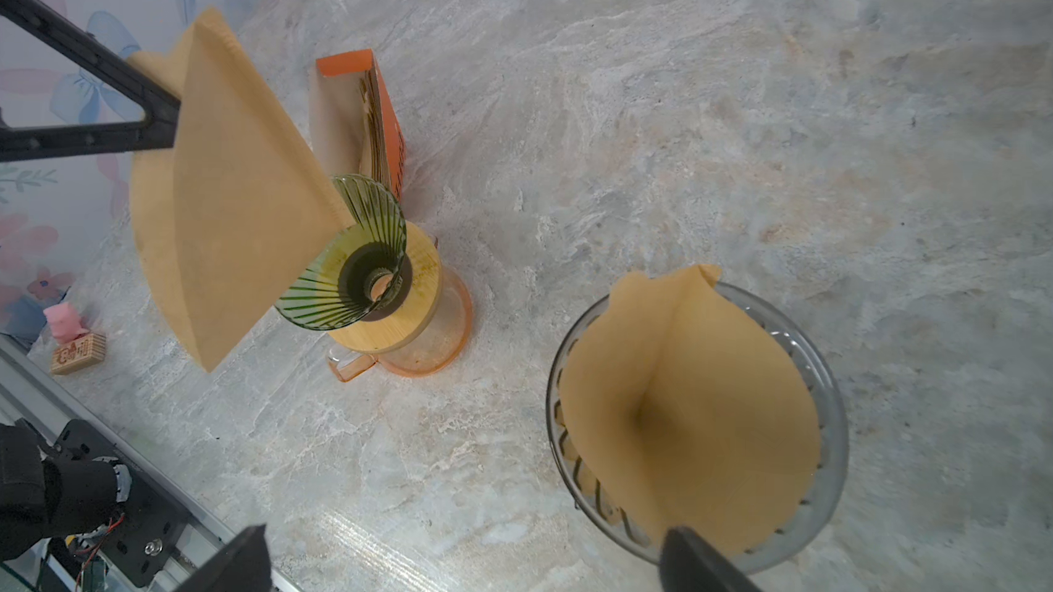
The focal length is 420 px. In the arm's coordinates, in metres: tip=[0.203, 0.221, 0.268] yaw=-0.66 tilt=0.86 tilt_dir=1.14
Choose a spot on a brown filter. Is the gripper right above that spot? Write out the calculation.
Brown filter: at (685, 402)
Spot straight below the gripper: (544, 502)
Offset right in the picture ≈ 0.082 m
Offset up in the picture ≈ 0.048 m
Picture right, in the arm's axes = (cos(yaw), sin(yaw)) = (cos(-0.66), sin(-0.66)) = (0.790, -0.613)
Picture up, in the arm's axes = (-sin(yaw), cos(yaw)) = (0.613, 0.790)
Move = offset right × picture right + offset up × picture up = 0.082 × (0.790, -0.613) + 0.048 × (0.613, 0.790) = (0.094, -0.012) m
Goal = tip + move = (0.203, 0.221) + (0.094, -0.012) = (0.297, 0.209) m
Distance to move = √(0.094² + (-0.012)²) = 0.095 m
Lined up (within 0.02 m)? 0.095 ≥ 0.02, so no
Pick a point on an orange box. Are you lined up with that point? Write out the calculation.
Orange box: at (356, 134)
Spot straight below the gripper: (544, 502)
Offset right in the picture ≈ -0.148 m
Offset up in the picture ≈ 0.299 m
Picture right, in the arm's axes = (cos(yaw), sin(yaw)) = (cos(-0.66), sin(-0.66)) = (0.790, -0.613)
Picture up, in the arm's axes = (-sin(yaw), cos(yaw)) = (0.613, 0.790)
Move = offset right × picture right + offset up × picture up = -0.148 × (0.790, -0.613) + 0.299 × (0.613, 0.790) = (0.066, 0.327) m
Goal = tip + move = (0.203, 0.221) + (0.066, 0.327) = (0.269, 0.548) m
Distance to move = √(0.066² + 0.327²) = 0.334 m
Lined up (within 0.02 m)? 0.334 ≥ 0.02, so no
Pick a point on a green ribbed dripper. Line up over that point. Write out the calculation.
Green ribbed dripper: at (335, 294)
Spot straight below the gripper: (544, 502)
Offset right in the picture ≈ -0.134 m
Offset up in the picture ≈ 0.135 m
Picture right, in the arm's axes = (cos(yaw), sin(yaw)) = (cos(-0.66), sin(-0.66)) = (0.790, -0.613)
Picture up, in the arm's axes = (-sin(yaw), cos(yaw)) = (0.613, 0.790)
Move = offset right × picture right + offset up × picture up = -0.134 × (0.790, -0.613) + 0.135 × (0.613, 0.790) = (-0.023, 0.189) m
Goal = tip + move = (0.203, 0.221) + (-0.023, 0.189) = (0.180, 0.410) m
Distance to move = √((-0.023)² + 0.189²) = 0.190 m
Lined up before the move (within 0.02 m)? 0.190 ≥ 0.02, so no
